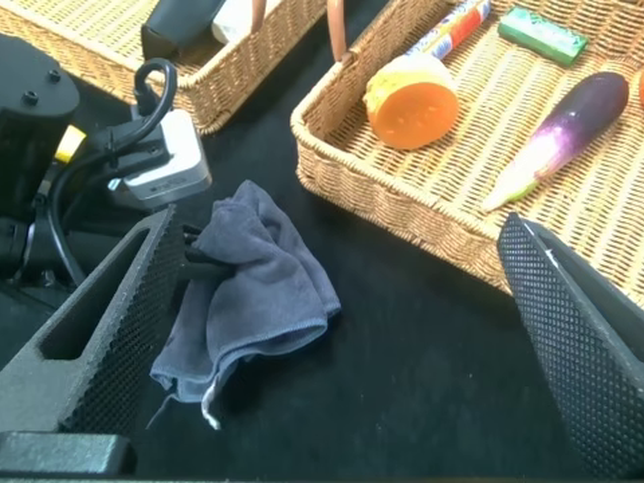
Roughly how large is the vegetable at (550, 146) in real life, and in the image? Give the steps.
Actual size ≈ 16.7 cm
Edge pixels: (486, 211), (621, 76)
Size in pixels = √((621 − 486)² + (211 − 76)²) = 191 px
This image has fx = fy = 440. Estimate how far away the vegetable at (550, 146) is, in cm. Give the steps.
Depth = focal length × actual size ÷ size in pixels = 440 × 16.7 ÷ 191 = 38.5 cm
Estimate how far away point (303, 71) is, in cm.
46.5
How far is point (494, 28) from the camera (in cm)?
45.9
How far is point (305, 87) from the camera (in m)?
0.454
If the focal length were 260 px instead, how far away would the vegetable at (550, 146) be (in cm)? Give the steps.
Depth = focal length × actual size ÷ size in pixels = 260 × 16.7 ÷ 191 = 22.7 cm
